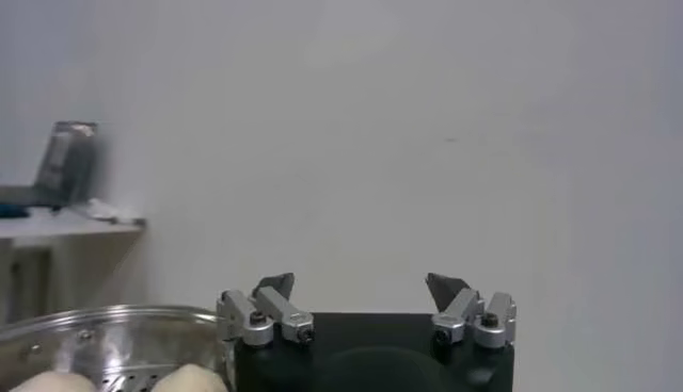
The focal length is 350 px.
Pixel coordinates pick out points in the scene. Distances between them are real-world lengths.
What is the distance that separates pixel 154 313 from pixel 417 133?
0.394 m

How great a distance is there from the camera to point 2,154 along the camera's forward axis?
1.234 meters

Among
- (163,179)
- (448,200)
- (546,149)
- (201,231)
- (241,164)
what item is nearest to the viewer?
(546,149)

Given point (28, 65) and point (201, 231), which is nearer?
point (201, 231)

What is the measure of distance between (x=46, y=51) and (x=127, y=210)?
65.7 cm

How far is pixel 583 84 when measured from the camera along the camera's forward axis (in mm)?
369

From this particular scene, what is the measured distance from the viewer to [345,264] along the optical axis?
53.3 cm

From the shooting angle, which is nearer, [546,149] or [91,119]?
[546,149]

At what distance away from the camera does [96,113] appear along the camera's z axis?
1.044m

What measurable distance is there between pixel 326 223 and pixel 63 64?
1.135m

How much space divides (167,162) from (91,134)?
0.394 meters

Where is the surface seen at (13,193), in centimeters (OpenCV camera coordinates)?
(-98.3, -1.3, 102.7)

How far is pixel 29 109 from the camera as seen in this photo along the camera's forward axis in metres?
1.177

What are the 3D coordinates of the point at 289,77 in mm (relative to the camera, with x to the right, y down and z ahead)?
(-100, -216, 625)

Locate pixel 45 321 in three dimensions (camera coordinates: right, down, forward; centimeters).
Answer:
(-30.6, 12.6, 35.4)

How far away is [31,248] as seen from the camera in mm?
1251

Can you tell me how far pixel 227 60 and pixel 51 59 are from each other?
822mm

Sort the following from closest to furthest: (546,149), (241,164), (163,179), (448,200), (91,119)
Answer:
(546,149) < (448,200) < (241,164) < (163,179) < (91,119)

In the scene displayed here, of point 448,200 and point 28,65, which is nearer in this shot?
point 448,200

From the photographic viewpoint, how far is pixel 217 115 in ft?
2.465

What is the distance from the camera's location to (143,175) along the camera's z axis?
92.4cm

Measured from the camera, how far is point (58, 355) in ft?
1.154

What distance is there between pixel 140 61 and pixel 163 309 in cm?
80.7
